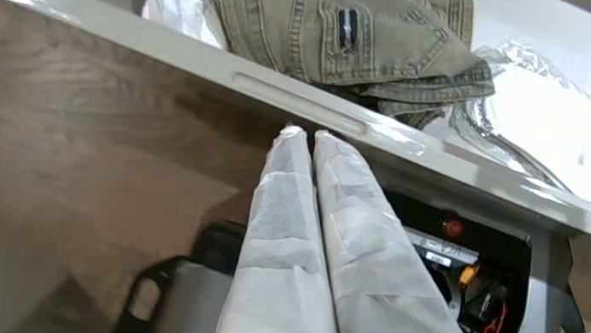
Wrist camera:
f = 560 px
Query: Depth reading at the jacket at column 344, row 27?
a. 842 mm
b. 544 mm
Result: b.
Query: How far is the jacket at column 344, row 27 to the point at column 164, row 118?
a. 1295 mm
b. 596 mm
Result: b.
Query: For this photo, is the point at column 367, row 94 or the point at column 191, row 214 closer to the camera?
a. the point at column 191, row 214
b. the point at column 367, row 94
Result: b.
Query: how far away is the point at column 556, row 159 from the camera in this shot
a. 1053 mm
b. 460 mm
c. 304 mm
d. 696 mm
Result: d.
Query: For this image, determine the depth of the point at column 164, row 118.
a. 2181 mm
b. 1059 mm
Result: b.
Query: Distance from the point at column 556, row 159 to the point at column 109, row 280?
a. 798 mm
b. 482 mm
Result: a.
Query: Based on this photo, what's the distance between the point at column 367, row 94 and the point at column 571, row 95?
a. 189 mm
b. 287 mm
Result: b.
